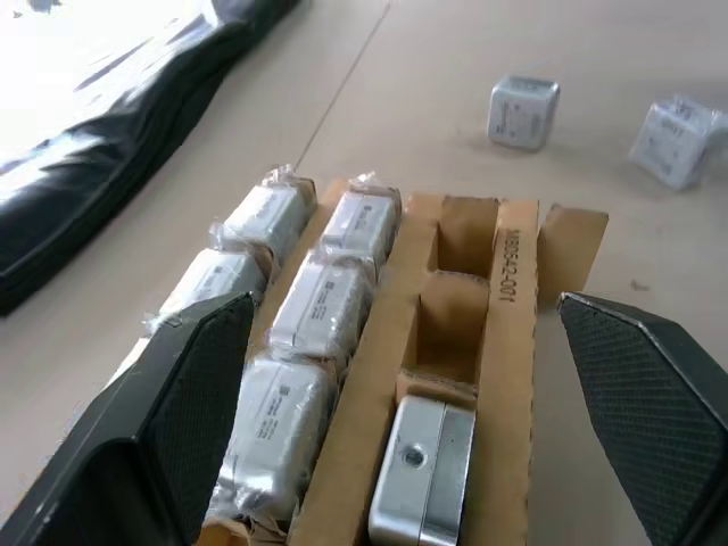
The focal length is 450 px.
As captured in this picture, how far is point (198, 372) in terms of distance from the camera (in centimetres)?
7.2

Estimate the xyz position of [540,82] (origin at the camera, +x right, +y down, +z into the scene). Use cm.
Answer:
(11.4, -12.6, 28.8)

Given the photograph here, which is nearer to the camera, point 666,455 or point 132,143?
point 666,455

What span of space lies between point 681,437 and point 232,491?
9.8 cm

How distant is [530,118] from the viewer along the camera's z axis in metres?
0.29

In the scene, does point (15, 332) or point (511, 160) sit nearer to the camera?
point (15, 332)

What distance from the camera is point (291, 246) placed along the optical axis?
0.642 feet

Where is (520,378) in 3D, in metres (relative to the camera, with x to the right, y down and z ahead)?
(0.049, 0.033, 0.142)

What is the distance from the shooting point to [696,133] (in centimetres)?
24.1

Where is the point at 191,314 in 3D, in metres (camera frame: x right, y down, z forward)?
(-0.032, 0.007, 0.081)

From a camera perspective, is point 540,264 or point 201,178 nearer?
point 540,264

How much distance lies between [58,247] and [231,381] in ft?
0.70

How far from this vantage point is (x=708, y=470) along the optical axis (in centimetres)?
6.0

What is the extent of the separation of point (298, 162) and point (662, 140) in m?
0.23

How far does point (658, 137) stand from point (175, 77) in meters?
0.34

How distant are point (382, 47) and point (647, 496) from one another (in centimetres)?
46.7

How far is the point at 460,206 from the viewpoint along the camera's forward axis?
0.640 feet

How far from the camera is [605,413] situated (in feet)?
0.27

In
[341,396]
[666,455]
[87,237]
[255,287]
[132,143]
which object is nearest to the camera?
[666,455]

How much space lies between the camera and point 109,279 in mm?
242

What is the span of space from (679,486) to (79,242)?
29.0 centimetres

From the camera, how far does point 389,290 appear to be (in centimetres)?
17.2

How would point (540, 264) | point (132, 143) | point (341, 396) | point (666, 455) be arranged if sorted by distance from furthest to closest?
point (132, 143)
point (540, 264)
point (341, 396)
point (666, 455)
